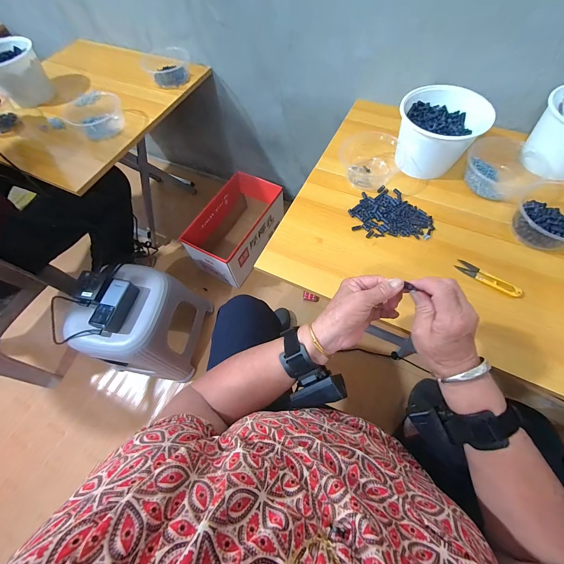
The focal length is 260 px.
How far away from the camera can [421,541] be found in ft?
0.626

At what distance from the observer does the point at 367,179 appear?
565 millimetres

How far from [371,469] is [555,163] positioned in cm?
68.0

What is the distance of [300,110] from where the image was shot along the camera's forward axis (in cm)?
80.3

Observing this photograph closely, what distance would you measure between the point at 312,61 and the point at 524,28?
437 mm

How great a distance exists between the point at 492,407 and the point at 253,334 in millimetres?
384

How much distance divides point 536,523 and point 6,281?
1.035m

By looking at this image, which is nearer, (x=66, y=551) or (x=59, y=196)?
(x=66, y=551)

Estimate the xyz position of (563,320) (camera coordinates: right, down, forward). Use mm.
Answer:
(446, 60, 413)

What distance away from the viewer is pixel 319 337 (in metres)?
0.309

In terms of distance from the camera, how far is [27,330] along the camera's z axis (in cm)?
95.3

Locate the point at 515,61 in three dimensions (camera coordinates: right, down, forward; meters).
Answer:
(0.443, -0.419, 0.496)

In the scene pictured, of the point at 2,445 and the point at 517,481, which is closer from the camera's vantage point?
the point at 517,481

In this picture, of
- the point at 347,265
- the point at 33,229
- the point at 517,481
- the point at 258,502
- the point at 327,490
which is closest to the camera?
the point at 258,502

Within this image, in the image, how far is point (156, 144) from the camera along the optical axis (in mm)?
1275

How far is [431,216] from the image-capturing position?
1.678 ft

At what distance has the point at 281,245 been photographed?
0.513 m

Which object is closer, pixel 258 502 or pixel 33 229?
pixel 258 502

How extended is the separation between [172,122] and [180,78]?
35.8 cm

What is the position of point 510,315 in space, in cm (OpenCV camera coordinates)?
(37.4, 5.6, 42.8)

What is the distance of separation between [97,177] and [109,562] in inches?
28.88

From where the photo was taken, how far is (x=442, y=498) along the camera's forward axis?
237 millimetres

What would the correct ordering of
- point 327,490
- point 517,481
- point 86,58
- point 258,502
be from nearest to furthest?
point 258,502, point 327,490, point 517,481, point 86,58
